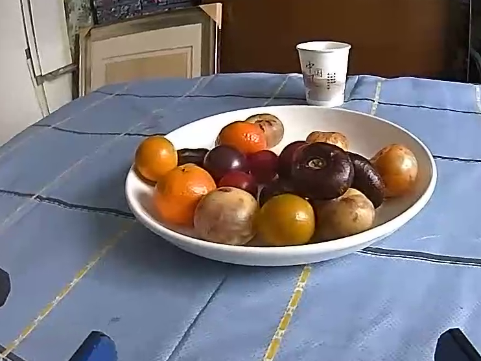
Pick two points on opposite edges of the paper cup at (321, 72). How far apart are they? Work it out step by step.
True size ≈ 6.2 cm
Edge pixels: (301, 70), (346, 76)
Size in the image = √((346 − 301)² + (76 − 70)²) = 45 px
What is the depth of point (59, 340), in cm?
22.2
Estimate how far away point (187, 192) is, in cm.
28.2
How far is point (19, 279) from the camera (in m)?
0.272
